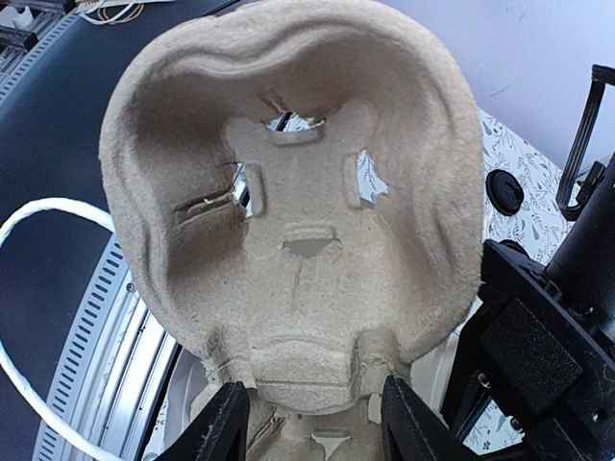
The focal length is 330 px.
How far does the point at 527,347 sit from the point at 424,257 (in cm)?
3.9

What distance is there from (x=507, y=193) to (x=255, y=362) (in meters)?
0.565

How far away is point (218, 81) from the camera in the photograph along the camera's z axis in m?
0.074

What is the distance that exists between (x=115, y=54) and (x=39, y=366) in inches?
18.74

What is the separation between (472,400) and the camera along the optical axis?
105mm

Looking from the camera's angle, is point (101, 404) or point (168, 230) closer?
point (168, 230)

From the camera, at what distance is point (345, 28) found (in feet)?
0.213

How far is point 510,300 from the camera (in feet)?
0.230

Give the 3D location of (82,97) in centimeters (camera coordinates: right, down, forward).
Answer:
(-34.5, -19.9, 38.8)

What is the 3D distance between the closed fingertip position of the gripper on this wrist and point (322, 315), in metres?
0.026

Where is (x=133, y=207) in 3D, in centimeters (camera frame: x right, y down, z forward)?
(-4.6, -0.5, 7.7)

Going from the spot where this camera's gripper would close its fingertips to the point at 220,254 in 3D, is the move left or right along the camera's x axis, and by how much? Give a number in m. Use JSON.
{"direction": "left", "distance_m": 0.031}

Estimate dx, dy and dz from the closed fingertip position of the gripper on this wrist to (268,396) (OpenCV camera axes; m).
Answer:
(-0.014, 0.000, -0.001)

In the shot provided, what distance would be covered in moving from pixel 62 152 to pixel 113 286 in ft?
0.692

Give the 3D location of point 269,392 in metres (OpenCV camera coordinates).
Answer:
(-0.012, 0.051, 0.092)

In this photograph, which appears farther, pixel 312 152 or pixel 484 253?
pixel 312 152

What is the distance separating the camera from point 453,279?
0.083 m

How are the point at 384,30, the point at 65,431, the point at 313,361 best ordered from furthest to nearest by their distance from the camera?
the point at 65,431 > the point at 313,361 > the point at 384,30

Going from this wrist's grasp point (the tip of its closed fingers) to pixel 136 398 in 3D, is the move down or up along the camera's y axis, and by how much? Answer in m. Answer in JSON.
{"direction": "down", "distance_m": 0.143}

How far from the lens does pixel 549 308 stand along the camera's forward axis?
0.059 m

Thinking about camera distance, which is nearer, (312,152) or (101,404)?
(312,152)

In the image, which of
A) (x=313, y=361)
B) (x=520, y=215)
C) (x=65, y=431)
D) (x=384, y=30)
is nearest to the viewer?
(x=384, y=30)

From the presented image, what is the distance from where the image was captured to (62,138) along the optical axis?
0.365 meters

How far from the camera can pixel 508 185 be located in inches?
20.22

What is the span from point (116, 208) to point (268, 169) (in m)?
0.052

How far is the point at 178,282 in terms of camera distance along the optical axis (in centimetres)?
9.0
